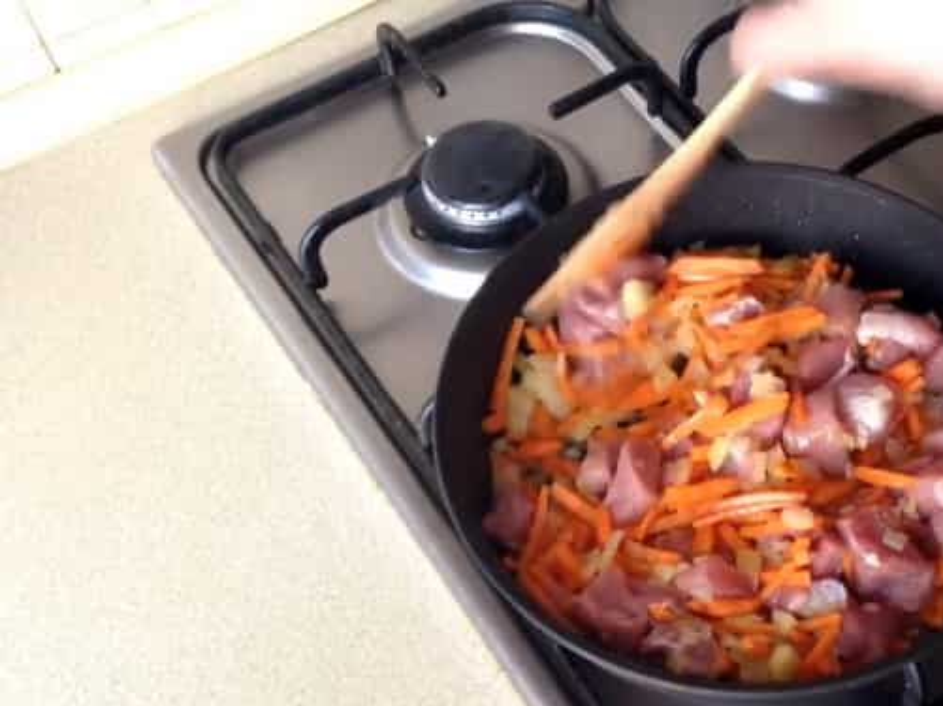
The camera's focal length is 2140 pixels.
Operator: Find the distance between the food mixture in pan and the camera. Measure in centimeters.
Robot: 91.0
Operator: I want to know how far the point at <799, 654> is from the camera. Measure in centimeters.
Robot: 86.4
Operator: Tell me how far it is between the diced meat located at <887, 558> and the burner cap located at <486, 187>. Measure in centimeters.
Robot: 27.0
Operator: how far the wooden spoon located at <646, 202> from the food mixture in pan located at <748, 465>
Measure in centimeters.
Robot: 12.6
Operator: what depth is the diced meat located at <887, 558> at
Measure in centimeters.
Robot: 87.1
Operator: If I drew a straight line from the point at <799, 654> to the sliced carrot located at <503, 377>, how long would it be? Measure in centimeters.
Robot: 17.9
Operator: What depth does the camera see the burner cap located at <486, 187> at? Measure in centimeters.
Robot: 99.6
